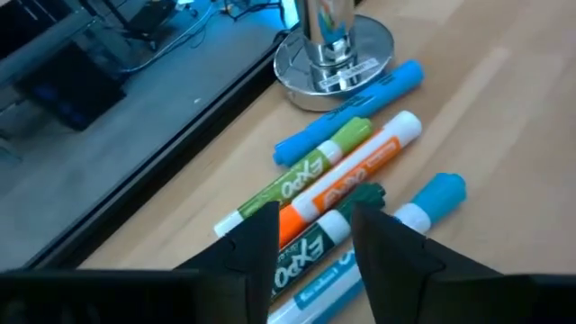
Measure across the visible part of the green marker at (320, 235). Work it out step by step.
True span ≈ 1.6 cm
Edge pixels: (312, 225), (331, 248)
Span in pixels = √((331 - 312)² + (248 - 225)²) = 30 px
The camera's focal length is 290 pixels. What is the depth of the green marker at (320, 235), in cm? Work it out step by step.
Depth = focal length × true span / span in pixels = 290 × 1.6 / 30 = 15.5 cm
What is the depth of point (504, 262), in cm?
13.3
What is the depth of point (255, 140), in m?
0.237
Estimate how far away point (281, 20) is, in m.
2.184
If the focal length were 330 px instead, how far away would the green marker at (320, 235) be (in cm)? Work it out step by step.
Depth = focal length × true span / span in pixels = 330 × 1.6 / 30 = 17.6 cm
